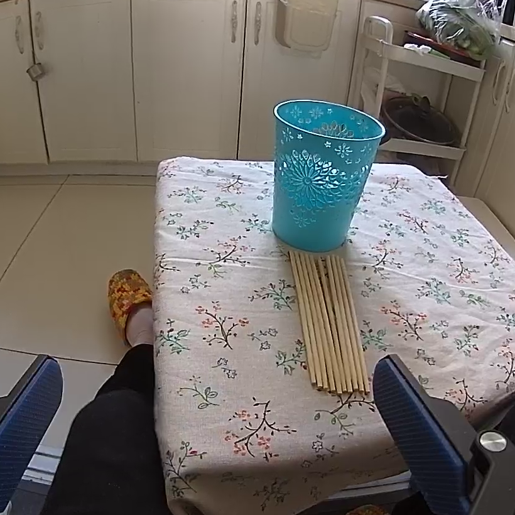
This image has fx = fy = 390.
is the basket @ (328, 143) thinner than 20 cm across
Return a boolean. True
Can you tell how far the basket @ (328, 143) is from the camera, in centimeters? The depth is 37 cm.
